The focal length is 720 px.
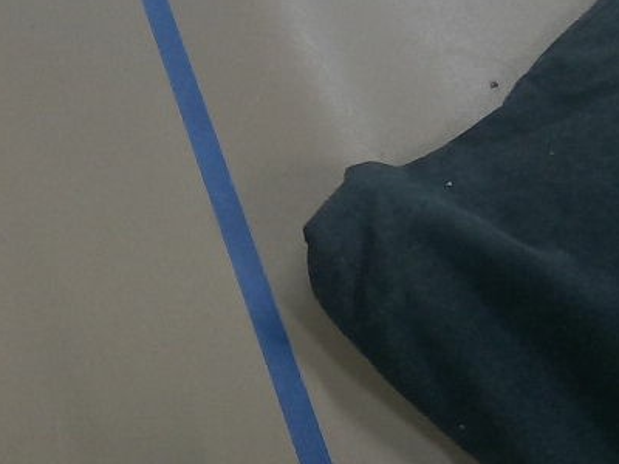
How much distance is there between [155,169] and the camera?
26.6 cm

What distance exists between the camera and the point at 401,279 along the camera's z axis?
0.801 ft

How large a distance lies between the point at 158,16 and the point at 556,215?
0.174 meters

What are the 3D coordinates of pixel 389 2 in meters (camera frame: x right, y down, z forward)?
(0.033, -0.097, 0.307)

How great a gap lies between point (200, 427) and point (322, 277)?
6.4 centimetres

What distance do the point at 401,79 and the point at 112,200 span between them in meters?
0.125

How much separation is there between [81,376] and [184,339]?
0.118 feet

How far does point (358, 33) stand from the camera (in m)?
0.299

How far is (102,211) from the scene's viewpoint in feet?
0.845

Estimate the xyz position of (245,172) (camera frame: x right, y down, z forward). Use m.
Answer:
(-0.024, -0.022, 0.270)

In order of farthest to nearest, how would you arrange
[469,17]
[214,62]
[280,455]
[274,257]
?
[469,17], [214,62], [274,257], [280,455]

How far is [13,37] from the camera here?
27.9cm

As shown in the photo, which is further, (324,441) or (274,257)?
(274,257)

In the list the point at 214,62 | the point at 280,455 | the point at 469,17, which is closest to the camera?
the point at 280,455

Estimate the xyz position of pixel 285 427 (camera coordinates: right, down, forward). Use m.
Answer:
(-0.008, 0.065, 0.237)

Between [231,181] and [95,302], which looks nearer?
[95,302]

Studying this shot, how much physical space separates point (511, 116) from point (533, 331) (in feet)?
0.284

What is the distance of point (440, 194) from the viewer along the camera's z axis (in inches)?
10.62

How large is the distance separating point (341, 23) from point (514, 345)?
146 millimetres

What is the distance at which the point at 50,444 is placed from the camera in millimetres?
226

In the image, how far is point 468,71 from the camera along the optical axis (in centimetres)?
29.9

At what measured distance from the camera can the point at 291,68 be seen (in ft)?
0.948

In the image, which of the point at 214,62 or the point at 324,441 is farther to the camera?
the point at 214,62
